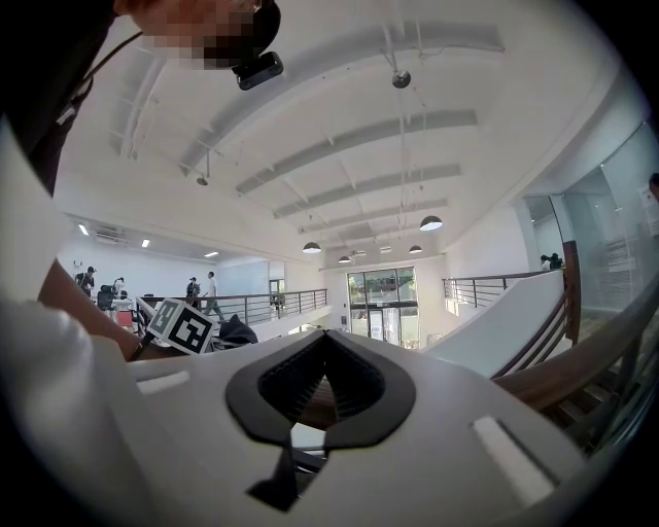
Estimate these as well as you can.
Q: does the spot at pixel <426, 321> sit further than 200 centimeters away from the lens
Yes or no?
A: yes
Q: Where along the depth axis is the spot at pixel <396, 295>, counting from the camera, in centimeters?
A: approx. 528.4 centimeters
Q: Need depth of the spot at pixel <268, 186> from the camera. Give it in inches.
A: approx. 109.5 inches
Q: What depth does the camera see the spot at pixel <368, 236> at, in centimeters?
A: approx. 498.6 centimeters
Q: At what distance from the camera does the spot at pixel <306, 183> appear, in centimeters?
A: approx. 281.8 centimeters
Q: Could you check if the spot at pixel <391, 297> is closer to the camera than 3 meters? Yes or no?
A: no
